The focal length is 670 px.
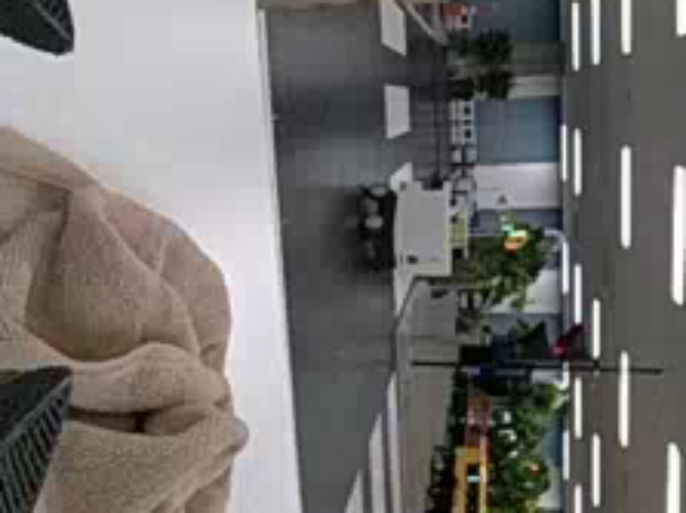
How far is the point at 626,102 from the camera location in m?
8.162

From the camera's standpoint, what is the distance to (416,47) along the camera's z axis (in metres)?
9.298

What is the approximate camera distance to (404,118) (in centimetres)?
802.7

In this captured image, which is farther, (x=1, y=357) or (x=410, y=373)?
(x=410, y=373)

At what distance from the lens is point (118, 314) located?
0.958 ft

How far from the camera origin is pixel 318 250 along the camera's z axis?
4041mm

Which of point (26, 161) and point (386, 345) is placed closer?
point (26, 161)

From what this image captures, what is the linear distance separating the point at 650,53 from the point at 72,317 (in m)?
7.696

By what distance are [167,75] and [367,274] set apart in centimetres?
516.6

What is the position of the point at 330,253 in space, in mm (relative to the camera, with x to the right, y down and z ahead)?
(-84, -26, 4347)

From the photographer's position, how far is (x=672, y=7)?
6074 mm

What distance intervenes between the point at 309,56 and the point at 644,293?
536.5 cm

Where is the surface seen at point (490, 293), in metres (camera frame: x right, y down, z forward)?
(1.979, 0.483, 9.075)

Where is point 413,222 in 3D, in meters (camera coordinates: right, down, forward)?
(0.551, -0.273, 5.252)

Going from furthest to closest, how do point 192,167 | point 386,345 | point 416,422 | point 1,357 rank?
1. point 416,422
2. point 386,345
3. point 192,167
4. point 1,357

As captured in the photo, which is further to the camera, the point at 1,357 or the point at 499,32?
the point at 499,32

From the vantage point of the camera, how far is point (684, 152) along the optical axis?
19.314 ft

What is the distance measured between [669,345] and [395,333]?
2.658 m

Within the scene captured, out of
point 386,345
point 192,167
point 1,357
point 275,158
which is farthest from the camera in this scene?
point 386,345

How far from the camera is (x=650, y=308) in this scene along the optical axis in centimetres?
725.1

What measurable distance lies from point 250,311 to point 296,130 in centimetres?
309.1

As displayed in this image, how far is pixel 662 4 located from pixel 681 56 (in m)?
0.884

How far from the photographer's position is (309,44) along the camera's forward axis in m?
3.868
